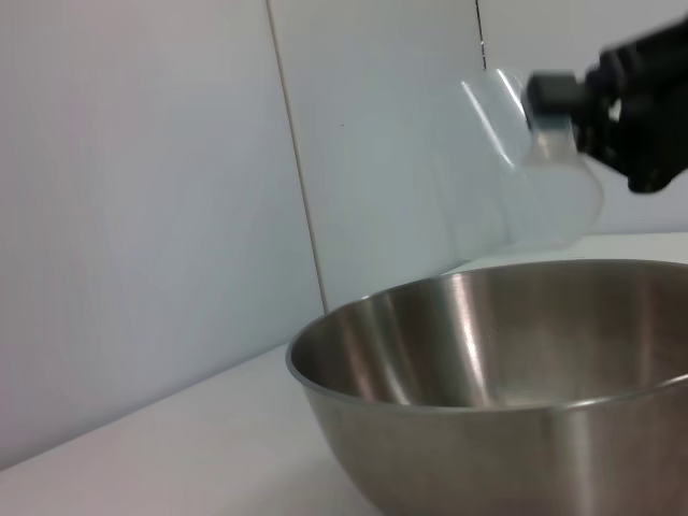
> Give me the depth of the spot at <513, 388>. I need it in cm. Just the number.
38.9
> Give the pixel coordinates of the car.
Car not found
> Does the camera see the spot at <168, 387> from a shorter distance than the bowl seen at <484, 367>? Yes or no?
No
